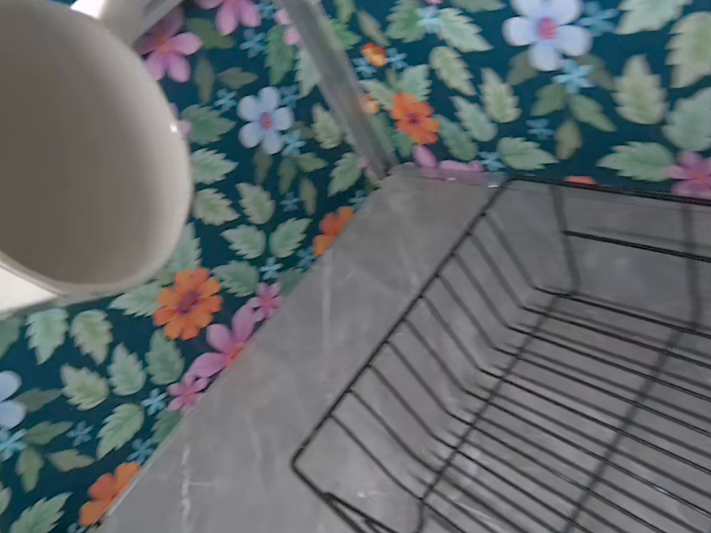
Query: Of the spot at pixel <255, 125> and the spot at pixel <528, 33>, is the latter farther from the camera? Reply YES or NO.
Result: NO.
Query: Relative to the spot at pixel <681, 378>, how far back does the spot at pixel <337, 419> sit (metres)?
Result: 0.136m.
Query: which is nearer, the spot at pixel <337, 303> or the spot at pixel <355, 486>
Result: The spot at pixel <355, 486>.
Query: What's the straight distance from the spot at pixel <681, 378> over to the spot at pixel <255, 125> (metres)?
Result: 0.583m.
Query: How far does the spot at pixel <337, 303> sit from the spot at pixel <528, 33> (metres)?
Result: 0.372m.
